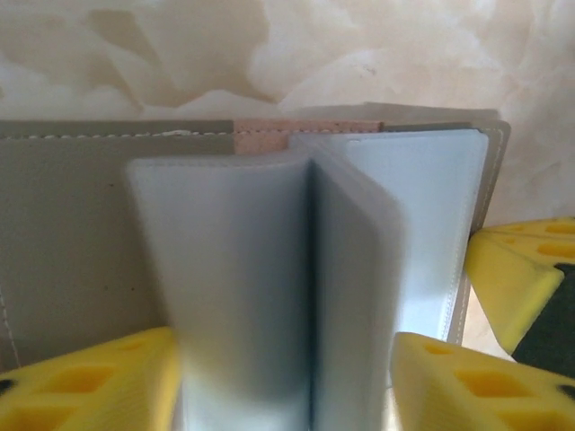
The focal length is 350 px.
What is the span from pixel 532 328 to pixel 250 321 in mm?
88

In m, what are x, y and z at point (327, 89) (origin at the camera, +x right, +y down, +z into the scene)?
(0.013, -0.036, 0.099)

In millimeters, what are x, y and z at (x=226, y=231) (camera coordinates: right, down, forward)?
(-13, 3, 83)

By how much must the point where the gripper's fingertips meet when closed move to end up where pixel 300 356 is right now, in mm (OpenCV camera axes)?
(5, 6, 10)

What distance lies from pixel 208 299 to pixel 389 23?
9.1 cm

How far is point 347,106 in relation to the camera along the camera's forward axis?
10.3cm

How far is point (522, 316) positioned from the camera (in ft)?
0.359

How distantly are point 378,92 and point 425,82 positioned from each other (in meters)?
0.018

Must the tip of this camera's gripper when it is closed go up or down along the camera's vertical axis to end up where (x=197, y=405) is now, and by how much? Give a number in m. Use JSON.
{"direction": "down", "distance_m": 0.019}

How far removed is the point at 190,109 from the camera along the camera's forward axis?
8.7 cm

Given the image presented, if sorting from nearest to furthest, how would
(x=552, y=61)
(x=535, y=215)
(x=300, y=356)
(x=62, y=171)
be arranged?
(x=62, y=171)
(x=300, y=356)
(x=552, y=61)
(x=535, y=215)

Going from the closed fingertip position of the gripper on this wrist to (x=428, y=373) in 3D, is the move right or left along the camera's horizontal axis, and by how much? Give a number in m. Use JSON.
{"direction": "right", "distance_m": 0.029}

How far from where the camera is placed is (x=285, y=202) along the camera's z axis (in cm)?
8.6

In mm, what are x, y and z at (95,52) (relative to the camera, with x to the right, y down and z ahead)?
(-40, -36, 76)

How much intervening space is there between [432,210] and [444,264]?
24 millimetres

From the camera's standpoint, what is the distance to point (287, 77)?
94 millimetres

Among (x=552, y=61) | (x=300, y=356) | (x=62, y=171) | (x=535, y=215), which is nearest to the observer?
(x=62, y=171)

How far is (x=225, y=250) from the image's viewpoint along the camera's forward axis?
0.085 metres

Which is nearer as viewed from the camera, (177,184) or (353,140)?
(177,184)

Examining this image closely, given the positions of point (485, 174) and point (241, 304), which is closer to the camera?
point (241, 304)

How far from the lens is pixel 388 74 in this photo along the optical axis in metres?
0.105

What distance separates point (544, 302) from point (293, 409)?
0.269 feet

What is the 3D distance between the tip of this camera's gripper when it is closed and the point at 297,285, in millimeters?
17

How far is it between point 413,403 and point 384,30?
0.320 feet

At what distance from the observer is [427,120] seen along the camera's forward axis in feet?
0.381

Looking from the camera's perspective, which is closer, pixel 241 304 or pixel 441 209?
pixel 241 304

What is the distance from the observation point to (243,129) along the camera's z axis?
93 millimetres
